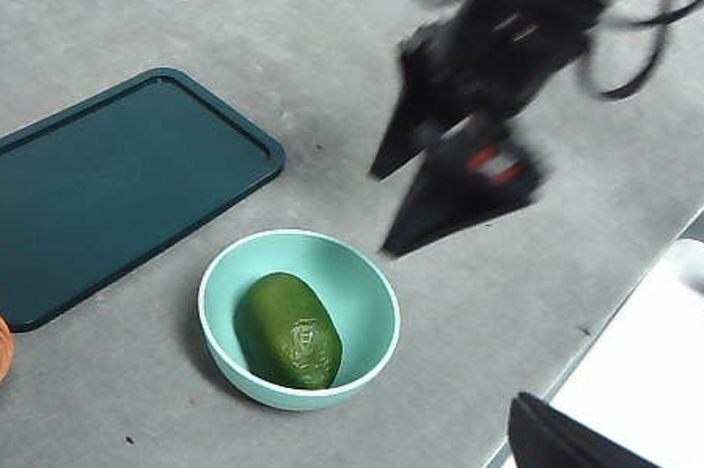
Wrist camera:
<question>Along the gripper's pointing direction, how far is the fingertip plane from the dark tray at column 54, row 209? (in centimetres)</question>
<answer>About 39.1 cm, forward only.</answer>
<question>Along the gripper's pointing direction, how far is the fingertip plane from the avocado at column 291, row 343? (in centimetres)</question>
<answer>About 26.7 cm, forward only.</answer>
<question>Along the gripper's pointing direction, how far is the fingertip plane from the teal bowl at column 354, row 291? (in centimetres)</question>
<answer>About 31.5 cm, forward only.</answer>
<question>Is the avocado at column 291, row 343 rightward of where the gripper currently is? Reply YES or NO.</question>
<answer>YES.</answer>
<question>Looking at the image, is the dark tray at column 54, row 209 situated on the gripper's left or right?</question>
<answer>It's left for the dark tray at column 54, row 209.</answer>
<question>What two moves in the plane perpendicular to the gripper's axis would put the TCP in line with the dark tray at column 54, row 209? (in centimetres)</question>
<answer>Move 14.3 cm left and 8.6 cm down.</answer>
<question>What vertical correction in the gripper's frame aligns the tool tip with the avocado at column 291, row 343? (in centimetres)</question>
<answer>Move 13.0 cm down.</answer>
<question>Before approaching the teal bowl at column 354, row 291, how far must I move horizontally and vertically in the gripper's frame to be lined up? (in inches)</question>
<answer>It's 2.6 in right and 4.6 in down.</answer>
